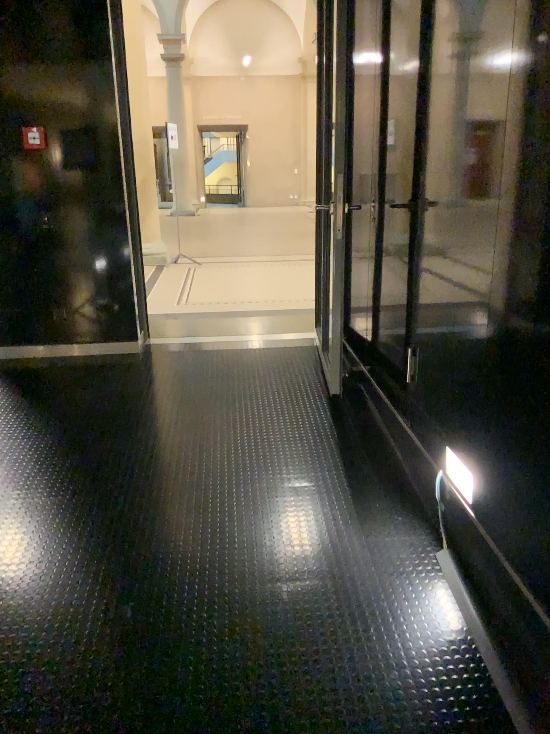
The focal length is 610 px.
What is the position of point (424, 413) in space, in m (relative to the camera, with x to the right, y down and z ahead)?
(0.63, 0.23, 2.54)

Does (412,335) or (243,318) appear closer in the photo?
(412,335)

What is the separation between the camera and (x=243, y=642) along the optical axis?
1.90 metres

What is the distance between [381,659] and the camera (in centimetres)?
183

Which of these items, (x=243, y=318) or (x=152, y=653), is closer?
(x=152, y=653)

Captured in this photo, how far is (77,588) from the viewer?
2.14 meters

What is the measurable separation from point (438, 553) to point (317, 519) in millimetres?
489

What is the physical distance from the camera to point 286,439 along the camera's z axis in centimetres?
313

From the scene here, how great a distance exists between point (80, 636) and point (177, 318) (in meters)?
3.27

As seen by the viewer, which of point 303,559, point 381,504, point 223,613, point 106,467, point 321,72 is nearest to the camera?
point 223,613

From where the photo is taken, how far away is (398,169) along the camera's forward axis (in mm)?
3572

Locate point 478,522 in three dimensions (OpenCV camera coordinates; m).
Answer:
(0.65, 0.52, 1.94)

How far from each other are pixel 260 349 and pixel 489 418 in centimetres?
261

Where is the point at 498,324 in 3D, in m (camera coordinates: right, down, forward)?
(0.71, -0.11, 1.91)

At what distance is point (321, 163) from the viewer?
3.69 metres

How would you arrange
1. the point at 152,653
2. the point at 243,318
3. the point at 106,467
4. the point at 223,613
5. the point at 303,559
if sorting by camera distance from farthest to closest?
the point at 243,318 > the point at 106,467 > the point at 303,559 > the point at 223,613 > the point at 152,653

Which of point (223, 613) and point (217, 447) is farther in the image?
point (217, 447)

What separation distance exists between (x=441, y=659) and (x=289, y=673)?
0.46 m

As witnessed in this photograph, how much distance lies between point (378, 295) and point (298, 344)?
0.90 metres

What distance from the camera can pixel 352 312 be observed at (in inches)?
161

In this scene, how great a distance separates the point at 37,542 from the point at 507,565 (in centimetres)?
172

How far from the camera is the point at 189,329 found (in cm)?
483

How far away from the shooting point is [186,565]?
2252 millimetres
